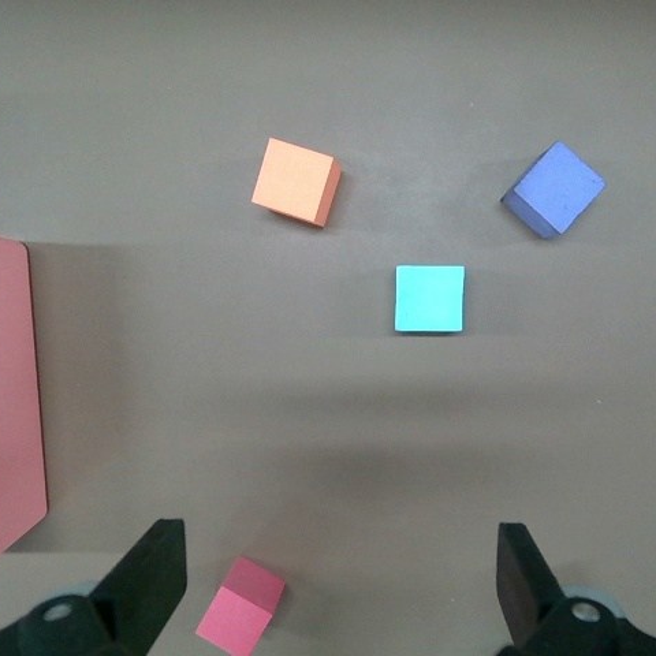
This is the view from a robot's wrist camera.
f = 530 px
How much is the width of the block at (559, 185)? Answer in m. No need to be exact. 0.07 m
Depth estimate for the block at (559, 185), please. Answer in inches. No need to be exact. 18 in
